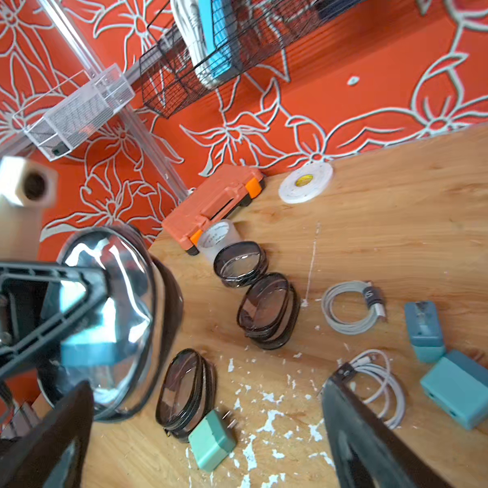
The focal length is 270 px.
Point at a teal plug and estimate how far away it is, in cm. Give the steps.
Position in the image: (460, 385)
Edge pixels: (444, 410), (484, 367)
Size in pixels = √((484 - 444)² + (410 - 367)²) = 59 px
True size ≈ 4.8 cm
Depth = focal length · true size / size in pixels = 270 · 4.8 / 59 = 22.0 cm
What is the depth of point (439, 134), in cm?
49.6
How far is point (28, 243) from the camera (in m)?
0.202
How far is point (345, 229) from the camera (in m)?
0.467
